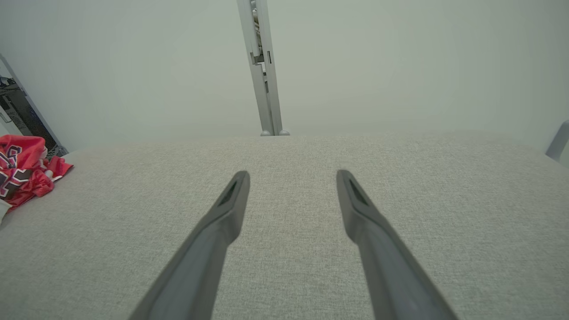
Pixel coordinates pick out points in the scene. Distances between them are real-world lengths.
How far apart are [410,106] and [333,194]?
56.6 cm

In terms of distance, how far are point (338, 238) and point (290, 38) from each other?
0.591m

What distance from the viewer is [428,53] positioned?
600 mm

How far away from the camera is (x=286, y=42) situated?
2.081ft

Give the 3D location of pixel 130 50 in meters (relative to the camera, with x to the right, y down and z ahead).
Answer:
(-0.509, -0.364, 0.710)

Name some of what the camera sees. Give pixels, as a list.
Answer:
- garment (24, 176)

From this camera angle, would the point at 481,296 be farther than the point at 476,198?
No

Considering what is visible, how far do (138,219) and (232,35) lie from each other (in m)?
0.580

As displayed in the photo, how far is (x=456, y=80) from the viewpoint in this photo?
628mm

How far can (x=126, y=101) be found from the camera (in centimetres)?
81.4

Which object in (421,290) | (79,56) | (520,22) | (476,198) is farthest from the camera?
(79,56)

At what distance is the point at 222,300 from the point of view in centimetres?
19.3

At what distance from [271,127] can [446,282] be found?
2.222 feet

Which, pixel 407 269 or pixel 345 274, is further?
pixel 345 274

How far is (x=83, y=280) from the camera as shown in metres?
0.222

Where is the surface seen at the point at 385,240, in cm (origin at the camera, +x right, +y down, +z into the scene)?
(3.3, 2.6, 7.0)

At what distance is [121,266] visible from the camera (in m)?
0.230

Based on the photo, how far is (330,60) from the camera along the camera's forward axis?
0.645m
